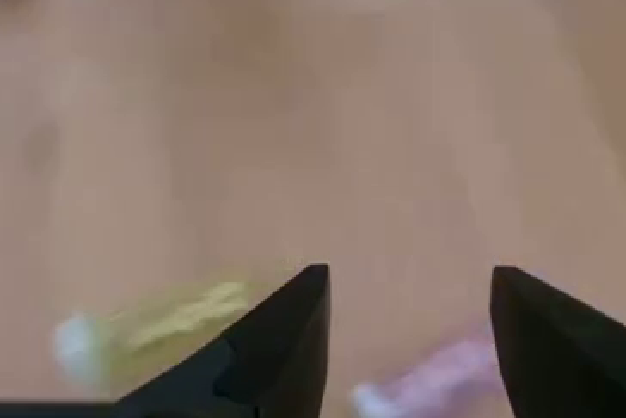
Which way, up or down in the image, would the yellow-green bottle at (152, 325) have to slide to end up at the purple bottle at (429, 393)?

down

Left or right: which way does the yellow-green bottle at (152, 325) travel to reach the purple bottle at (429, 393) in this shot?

right

